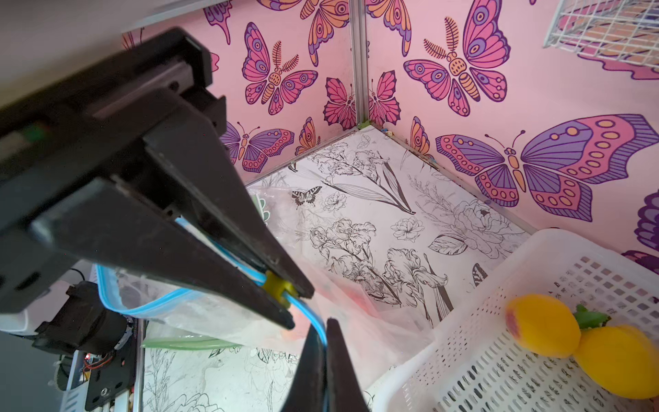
Between pixel 78,227 and the slider at pixel 277,285, what's closest to the camera?
Pixel 78,227, I think.

quick q: the blue zipper strip at pixel 314,321 under 200 millimetres from the cam? Yes or no?
Yes

Say the depth of pixel 134,341.
426 millimetres, roughly.

Compute the depth of pixel 175,245 in camera coordinates.
Depth: 70 millimetres.

quick q: pixel 570,393 under 200 millimetres from the cam? Yes or no?
No

Compute the norm of the vector from the blue zipper strip at pixel 314,321 to the slider at pixel 277,285.
They're about 19 millimetres apart.

